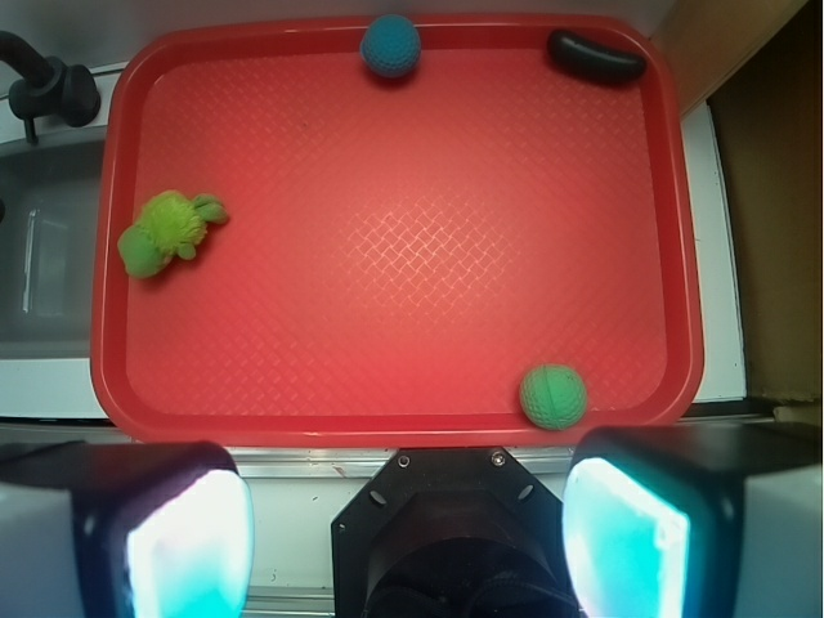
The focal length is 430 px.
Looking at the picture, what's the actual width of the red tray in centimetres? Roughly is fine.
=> 26
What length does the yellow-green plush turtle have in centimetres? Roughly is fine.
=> 8
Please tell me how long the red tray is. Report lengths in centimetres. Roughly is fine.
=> 42
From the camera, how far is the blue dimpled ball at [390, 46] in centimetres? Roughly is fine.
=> 29
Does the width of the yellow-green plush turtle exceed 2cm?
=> yes
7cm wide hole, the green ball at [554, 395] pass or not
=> yes
